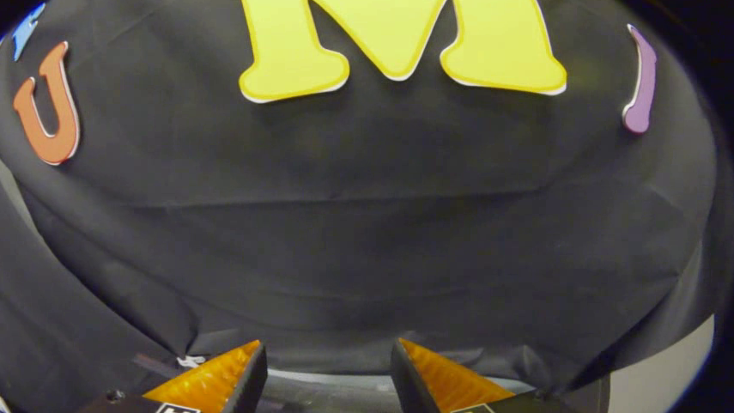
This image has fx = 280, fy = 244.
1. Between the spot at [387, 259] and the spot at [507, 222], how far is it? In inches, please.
8.8
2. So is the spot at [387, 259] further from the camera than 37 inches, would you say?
no
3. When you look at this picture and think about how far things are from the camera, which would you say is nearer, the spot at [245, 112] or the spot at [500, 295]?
spot at [245, 112]
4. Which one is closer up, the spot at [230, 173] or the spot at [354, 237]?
spot at [230, 173]
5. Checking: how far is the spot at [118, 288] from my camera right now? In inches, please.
21.9
